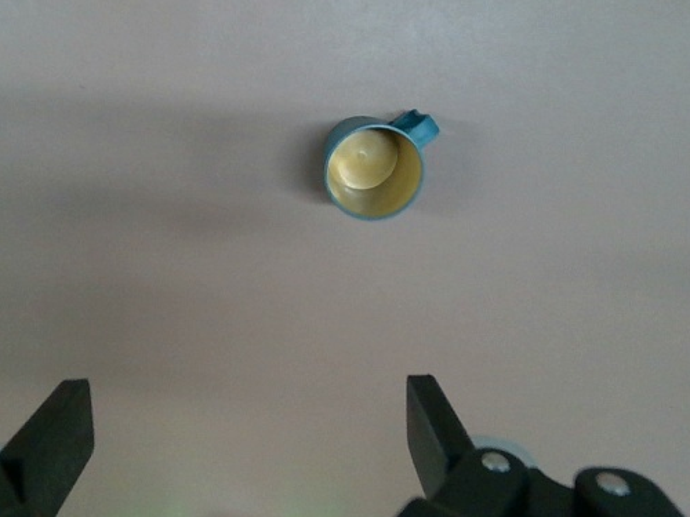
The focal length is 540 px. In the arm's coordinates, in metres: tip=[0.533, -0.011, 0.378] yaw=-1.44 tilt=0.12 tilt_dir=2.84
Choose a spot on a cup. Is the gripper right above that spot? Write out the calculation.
Cup: at (374, 170)
Spot straight below the gripper: (292, 162)
Offset right in the picture ≈ 0.081 m
Offset up in the picture ≈ -0.008 m
Picture right, in the arm's axes = (cos(yaw), sin(yaw)) = (cos(-1.44), sin(-1.44)) = (0.130, -0.991)
Picture up, in the arm's axes = (-sin(yaw), cos(yaw)) = (0.991, 0.130)
Move = offset right * picture right + offset up * picture up = 0.081 * (0.130, -0.991) + (-0.008) * (0.991, 0.130) = (0.003, -0.081) m
Goal = tip + move = (0.533, -0.011) + (0.003, -0.081) = (0.536, -0.092) m
Distance to move = sqrt(0.003^2 + (-0.081)^2) = 0.081 m
Lined up (within 0.02 m)? 0.081 >= 0.02, so no
